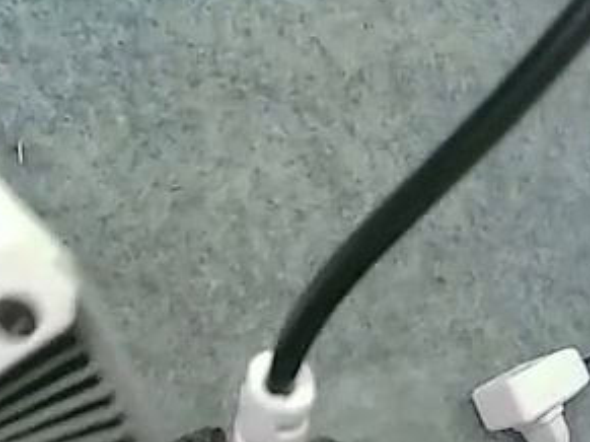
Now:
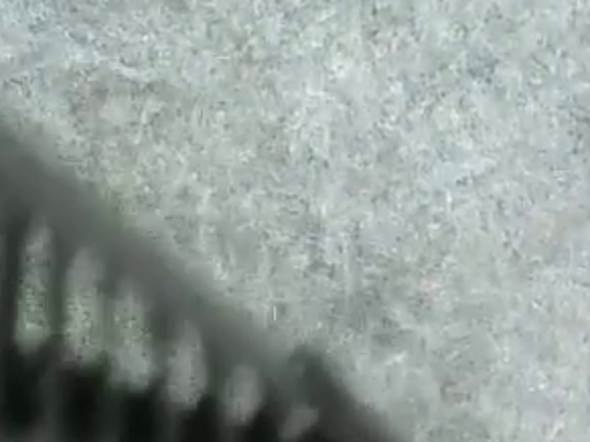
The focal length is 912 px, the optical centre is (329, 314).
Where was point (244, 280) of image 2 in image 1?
out of view
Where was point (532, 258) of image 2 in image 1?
out of view
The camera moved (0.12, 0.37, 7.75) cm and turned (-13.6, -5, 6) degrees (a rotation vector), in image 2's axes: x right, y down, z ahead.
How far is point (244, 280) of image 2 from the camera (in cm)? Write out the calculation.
In image 1: out of view, so can't triangulate
Depth ≈ 27.5 cm
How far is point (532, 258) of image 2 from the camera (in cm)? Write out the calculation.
In image 1: out of view, so can't triangulate
Depth ≈ 30.9 cm
